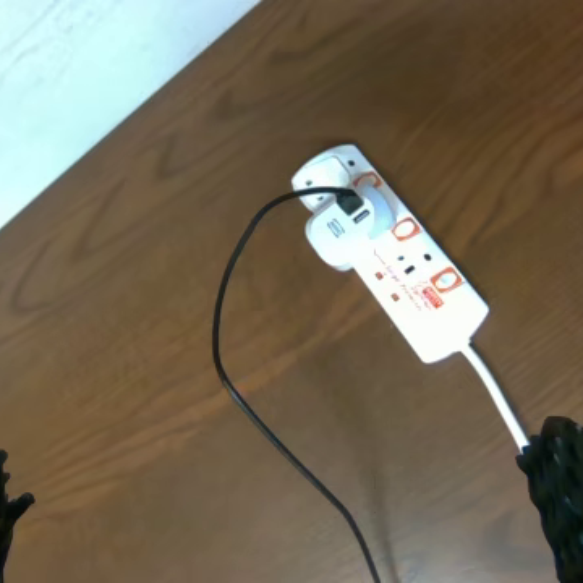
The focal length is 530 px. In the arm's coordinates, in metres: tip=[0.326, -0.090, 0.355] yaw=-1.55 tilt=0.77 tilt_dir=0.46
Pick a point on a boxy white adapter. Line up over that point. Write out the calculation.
Boxy white adapter: at (368, 235)
Spot straight below the gripper: (426, 439)
Gap right in the picture ~ -0.028 m
Gap up in the picture ~ 0.155 m
Picture right, in the arm's axes = (cos(yaw), sin(yaw)) = (cos(-1.55), sin(-1.55)) = (0.021, -1.000)
Picture up, in the arm's axes = (-sin(yaw), cos(yaw)) = (1.000, 0.021)
Move = gap right * picture right + gap up * picture up = -0.028 * (0.021, -1.000) + 0.155 * (1.000, 0.021) = (0.154, 0.031) m
New position = tip + move = (0.326, -0.090) + (0.154, 0.031) = (0.480, -0.059) m
Distance to move = sqrt(0.154**2 + 0.031**2) = 0.157 m
Lined up already (within 0.02 m)? 0.157 >= 0.02, so no
